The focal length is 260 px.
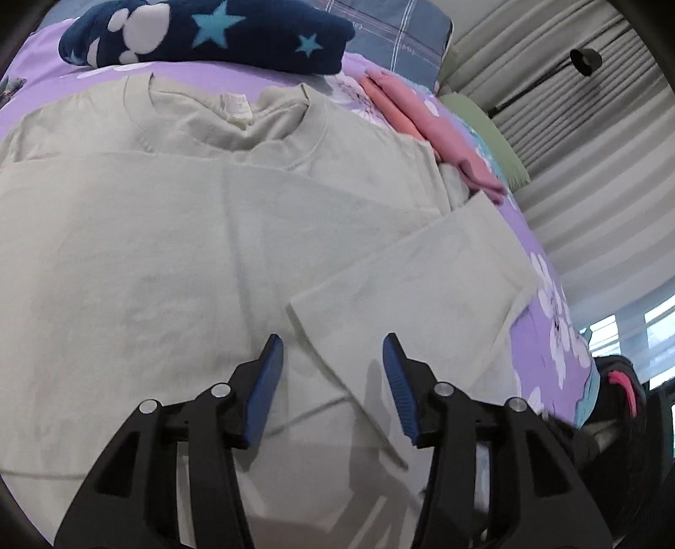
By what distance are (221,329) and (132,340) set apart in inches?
1.61

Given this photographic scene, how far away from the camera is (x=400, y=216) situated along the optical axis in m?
0.201

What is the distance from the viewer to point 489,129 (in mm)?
816

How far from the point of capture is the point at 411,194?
22.3 cm

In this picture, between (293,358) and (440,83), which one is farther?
(440,83)

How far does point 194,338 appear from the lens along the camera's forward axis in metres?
0.096

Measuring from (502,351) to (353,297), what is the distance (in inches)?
6.19

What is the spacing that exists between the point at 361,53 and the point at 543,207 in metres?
0.966

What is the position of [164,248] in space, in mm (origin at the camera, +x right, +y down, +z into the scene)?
(-78, -13, 101)

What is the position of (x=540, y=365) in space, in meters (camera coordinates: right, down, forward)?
(0.278, 0.120, 0.253)

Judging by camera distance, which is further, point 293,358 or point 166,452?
point 293,358

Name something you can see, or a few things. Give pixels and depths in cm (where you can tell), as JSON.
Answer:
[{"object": "pale T-shirt", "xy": [147, 253], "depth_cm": 9.5}, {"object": "pink garment", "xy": [430, 126], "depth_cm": 26.6}, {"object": "folded panel", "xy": [422, 287], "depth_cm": 17.8}, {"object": "dark blue starred blanket", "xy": [202, 33]}, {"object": "bed", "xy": [561, 338]}]

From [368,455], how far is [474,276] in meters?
0.176

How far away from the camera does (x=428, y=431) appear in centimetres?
6.4

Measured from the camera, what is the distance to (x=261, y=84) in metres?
0.181

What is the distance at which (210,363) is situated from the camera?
0.096 meters

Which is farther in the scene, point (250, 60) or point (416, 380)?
point (250, 60)

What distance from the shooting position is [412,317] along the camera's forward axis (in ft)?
0.532
